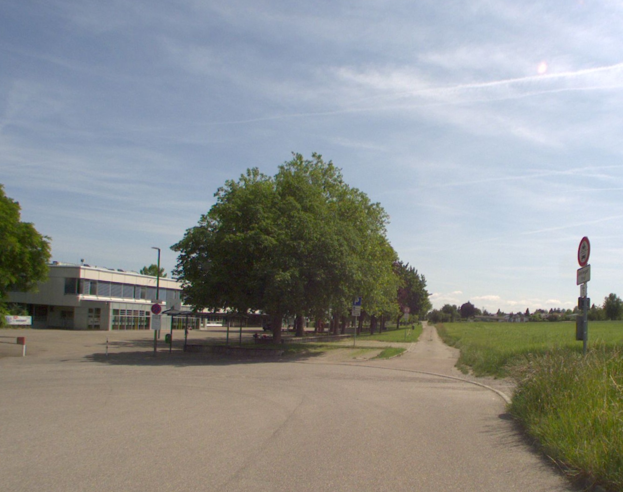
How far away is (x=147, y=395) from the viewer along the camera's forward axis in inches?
467

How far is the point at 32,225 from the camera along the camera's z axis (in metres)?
26.4

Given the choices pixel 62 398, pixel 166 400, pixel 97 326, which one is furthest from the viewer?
pixel 97 326

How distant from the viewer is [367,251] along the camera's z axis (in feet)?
134

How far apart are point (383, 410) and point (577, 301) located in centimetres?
441

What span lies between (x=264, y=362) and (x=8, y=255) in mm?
13359

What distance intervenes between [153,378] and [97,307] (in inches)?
1970

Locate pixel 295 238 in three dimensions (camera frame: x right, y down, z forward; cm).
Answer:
(-68, -35, 2576)

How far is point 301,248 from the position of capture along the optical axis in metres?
24.6

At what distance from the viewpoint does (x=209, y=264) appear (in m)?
24.8

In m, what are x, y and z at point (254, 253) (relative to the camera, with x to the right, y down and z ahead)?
(-3.37, 0.60, 29.82)

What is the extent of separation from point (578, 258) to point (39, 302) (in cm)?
6972

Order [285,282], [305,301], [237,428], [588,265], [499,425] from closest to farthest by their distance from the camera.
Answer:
[499,425], [237,428], [588,265], [285,282], [305,301]

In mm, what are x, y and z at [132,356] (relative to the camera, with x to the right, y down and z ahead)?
(-9968, 6341, 27049)

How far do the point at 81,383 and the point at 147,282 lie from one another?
60.7 meters

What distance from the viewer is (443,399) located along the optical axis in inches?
359

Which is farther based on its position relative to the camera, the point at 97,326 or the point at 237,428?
the point at 97,326

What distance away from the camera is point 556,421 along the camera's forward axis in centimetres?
466

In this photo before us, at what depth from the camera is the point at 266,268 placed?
23.7m

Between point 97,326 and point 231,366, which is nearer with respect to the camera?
point 231,366

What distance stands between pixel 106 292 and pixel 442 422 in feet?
220

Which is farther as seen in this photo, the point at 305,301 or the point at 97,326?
the point at 97,326

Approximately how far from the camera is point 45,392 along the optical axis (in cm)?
1302
